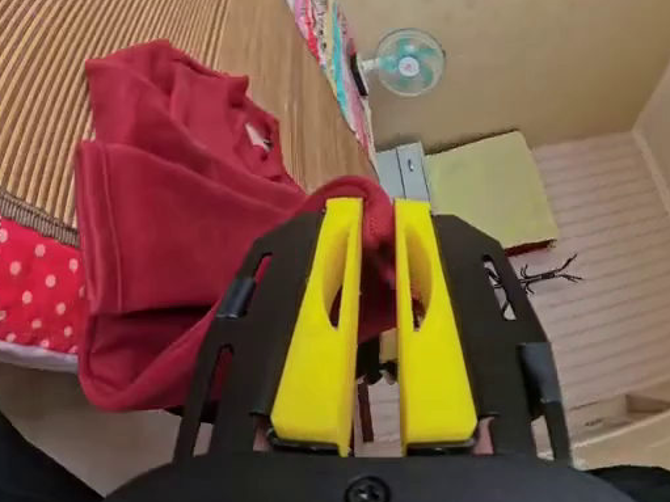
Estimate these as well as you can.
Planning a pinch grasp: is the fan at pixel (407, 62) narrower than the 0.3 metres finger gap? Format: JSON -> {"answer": false}
